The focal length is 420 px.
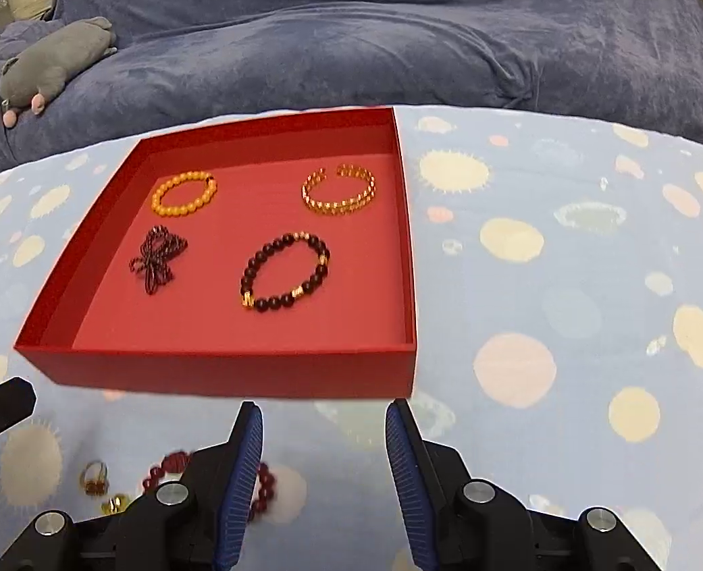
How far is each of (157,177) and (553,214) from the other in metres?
0.366

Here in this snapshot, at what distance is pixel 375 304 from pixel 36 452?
246 millimetres

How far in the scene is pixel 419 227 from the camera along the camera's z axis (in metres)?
0.299

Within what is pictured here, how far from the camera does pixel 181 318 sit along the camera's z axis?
0.863 feet

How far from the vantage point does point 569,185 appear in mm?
326

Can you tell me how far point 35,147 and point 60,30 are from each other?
44.1 cm

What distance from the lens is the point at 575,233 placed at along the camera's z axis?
0.286m

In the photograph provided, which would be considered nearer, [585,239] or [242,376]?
[242,376]

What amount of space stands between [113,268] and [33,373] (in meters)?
0.109

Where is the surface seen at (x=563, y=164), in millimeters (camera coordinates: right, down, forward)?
(201, -116, 348)

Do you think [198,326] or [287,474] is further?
[198,326]

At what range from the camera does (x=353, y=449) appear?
198 millimetres

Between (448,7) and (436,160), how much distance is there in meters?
0.871

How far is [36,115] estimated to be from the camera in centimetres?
83.9

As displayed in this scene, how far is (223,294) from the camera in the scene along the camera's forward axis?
0.898 feet

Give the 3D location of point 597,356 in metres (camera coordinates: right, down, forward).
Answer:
(0.148, 0.040, 0.217)

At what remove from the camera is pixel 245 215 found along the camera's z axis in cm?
32.7

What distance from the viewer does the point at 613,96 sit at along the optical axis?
72.1 centimetres

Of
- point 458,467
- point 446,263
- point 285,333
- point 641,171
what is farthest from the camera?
point 641,171

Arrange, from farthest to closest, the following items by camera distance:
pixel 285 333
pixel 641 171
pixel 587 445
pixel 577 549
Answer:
pixel 641 171 → pixel 285 333 → pixel 587 445 → pixel 577 549

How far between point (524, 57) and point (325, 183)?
666 millimetres

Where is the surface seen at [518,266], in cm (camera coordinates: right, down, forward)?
(11.3, -1.4, 26.8)
